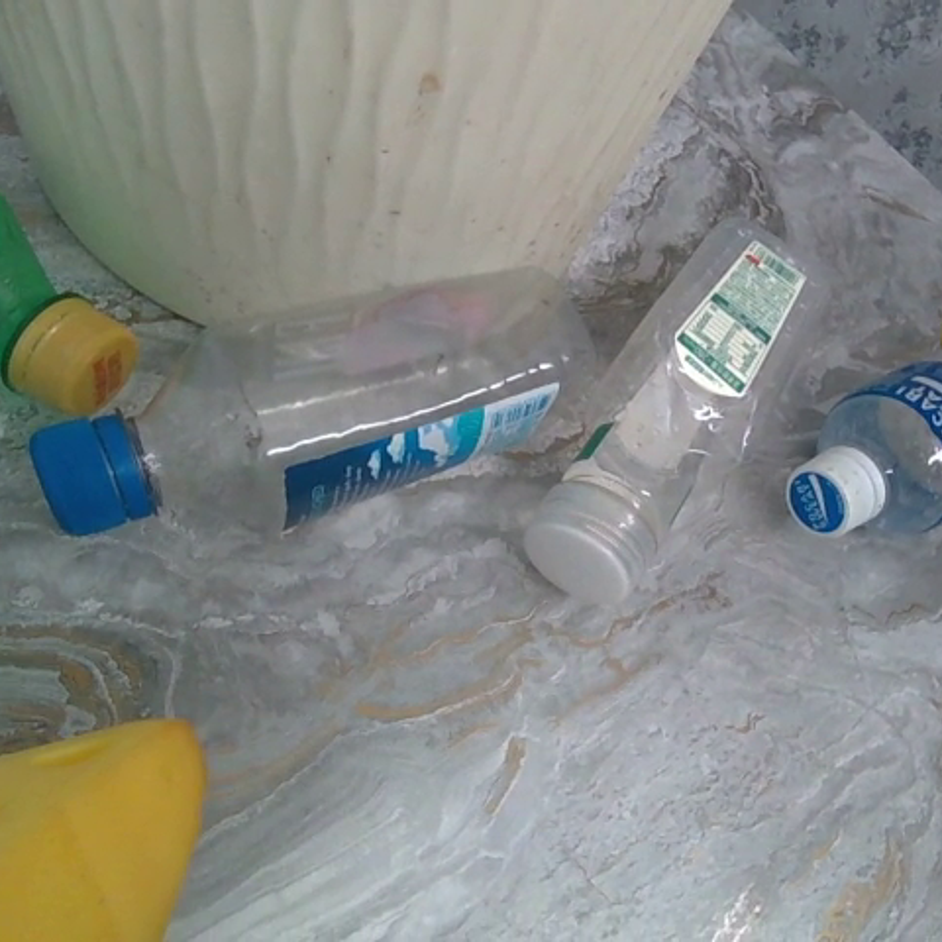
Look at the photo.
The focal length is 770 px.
If the robot moves its gripper to the right, does the gripper move toward the yellow cap at (73, 354)? True or false?
Answer:
False
The yellow cap at (73, 354): which way does the small blue-labelled bottle at (909, 452) have to move to get there, right or left?
Answer:
Left
Considering only vertical motion in the image, which direction moves the gripper away from the yellow cap at (73, 354)?
Answer:
Down
